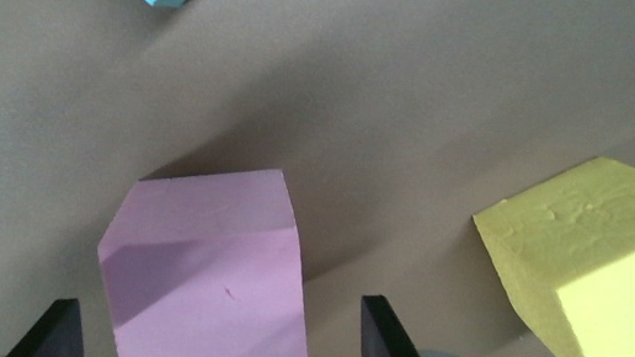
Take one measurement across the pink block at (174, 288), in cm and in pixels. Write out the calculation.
True size ≈ 6.1 cm
Edges: (107, 294), (300, 277)
Size in pixels = √((300 − 107)² + (294 − 277)²) = 194 px
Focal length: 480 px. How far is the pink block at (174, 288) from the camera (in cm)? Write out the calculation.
Distance from the camera = focal length × true size / size in pixels = 480 × 6.1 / 194 = 15.1 cm
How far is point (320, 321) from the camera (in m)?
0.223
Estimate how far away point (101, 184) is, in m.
0.203
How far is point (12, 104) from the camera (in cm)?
19.3
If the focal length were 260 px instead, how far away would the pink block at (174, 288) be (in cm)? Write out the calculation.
Distance from the camera = focal length × true size / size in pixels = 260 × 6.1 / 194 = 8.2 cm
